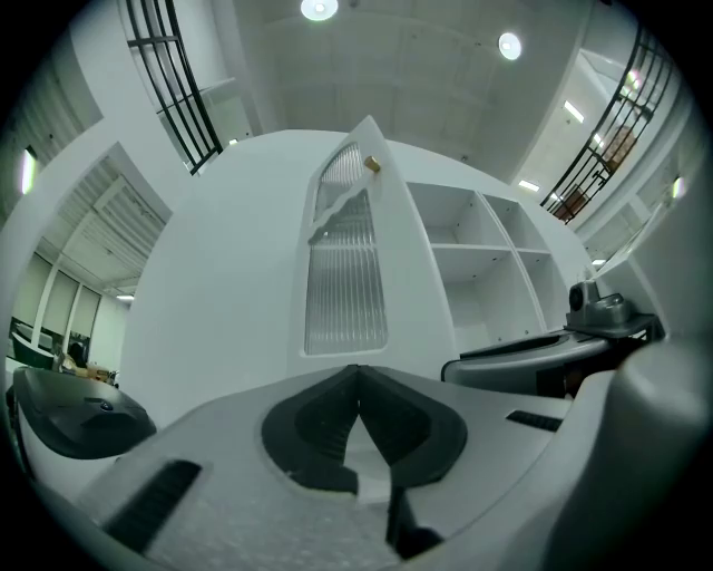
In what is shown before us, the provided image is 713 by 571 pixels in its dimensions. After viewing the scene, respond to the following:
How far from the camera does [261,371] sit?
49.6 cm

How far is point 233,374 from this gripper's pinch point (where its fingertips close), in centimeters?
65.0

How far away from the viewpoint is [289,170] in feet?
3.387

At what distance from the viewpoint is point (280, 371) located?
499mm

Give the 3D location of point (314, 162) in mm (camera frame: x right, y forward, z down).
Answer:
(-317, 1081, -908)

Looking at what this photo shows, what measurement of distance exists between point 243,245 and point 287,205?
0.324 metres

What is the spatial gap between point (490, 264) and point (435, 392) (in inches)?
26.23

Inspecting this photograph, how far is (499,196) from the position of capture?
58.4 cm

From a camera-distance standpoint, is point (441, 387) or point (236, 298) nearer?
point (441, 387)

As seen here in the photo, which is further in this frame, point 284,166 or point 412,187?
point 284,166

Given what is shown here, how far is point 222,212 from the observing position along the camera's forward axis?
0.841m

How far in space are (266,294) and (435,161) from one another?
1604 millimetres

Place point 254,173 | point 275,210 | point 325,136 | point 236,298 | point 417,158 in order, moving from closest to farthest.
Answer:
point 236,298 → point 275,210 → point 254,173 → point 417,158 → point 325,136

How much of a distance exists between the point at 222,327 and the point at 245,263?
11.55 inches

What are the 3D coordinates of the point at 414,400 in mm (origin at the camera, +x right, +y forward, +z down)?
(24, 61, 49)

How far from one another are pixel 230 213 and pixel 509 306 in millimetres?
1435

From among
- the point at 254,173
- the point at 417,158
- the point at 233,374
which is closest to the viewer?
the point at 233,374

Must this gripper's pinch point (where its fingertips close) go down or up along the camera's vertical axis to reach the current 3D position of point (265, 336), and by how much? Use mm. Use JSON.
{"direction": "down", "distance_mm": 136}

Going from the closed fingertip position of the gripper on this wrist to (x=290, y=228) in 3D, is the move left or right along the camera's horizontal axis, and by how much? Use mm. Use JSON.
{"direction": "left", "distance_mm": 335}

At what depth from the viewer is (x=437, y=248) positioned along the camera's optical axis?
0.437 meters

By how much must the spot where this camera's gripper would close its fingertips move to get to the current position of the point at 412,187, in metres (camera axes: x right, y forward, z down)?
(0.209, 0.480, -0.428)

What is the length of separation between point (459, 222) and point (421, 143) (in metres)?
4.206

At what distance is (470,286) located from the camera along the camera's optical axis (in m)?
0.650

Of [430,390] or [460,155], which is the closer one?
[430,390]

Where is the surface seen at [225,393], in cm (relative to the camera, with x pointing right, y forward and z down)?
(-47.5, 45.3, 39.6)

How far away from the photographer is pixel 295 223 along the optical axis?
2.567 feet

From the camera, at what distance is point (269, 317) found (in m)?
0.579
